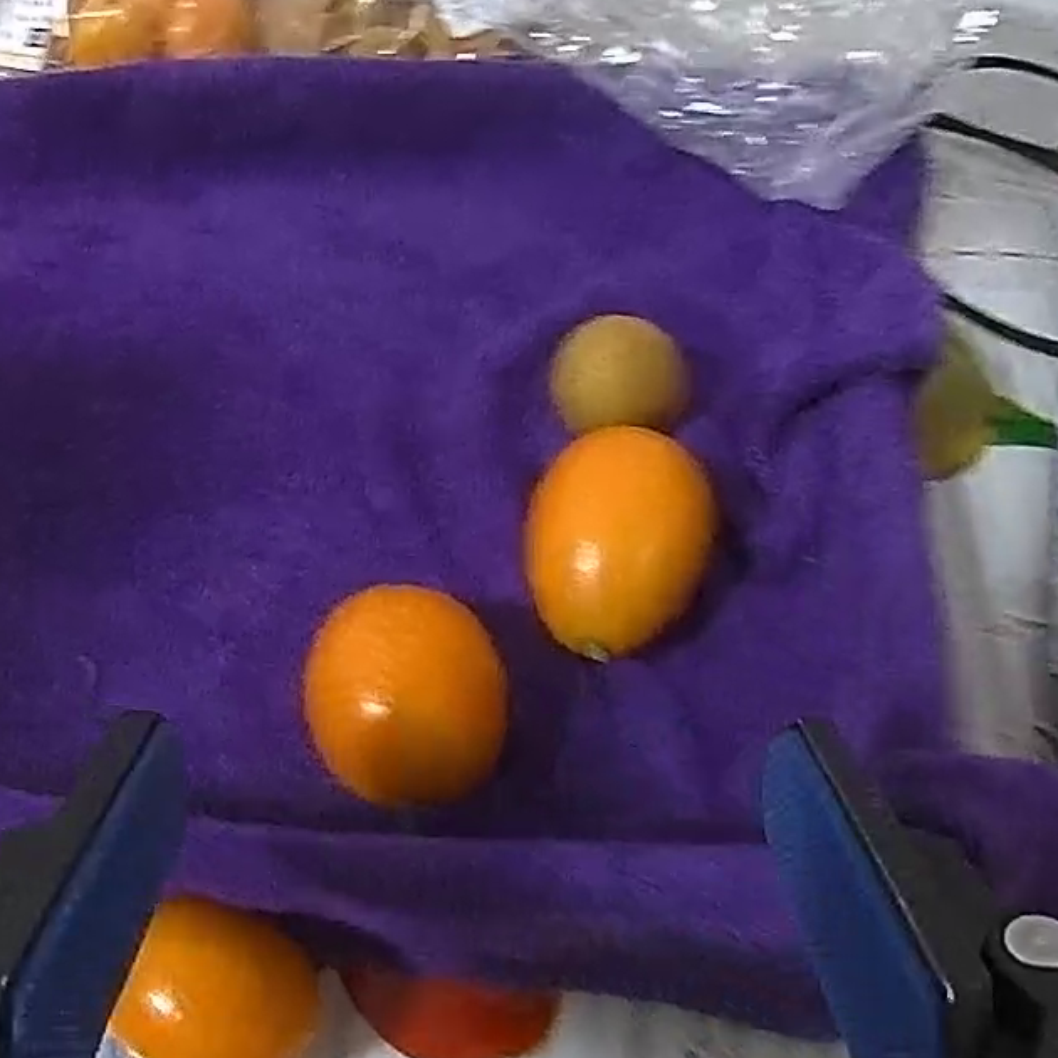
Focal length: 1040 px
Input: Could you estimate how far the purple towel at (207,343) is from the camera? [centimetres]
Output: 24 cm
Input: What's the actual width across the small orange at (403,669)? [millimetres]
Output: 32 mm
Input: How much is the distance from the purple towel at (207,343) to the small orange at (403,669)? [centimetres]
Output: 11 cm
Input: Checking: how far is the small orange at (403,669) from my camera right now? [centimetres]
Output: 16 cm
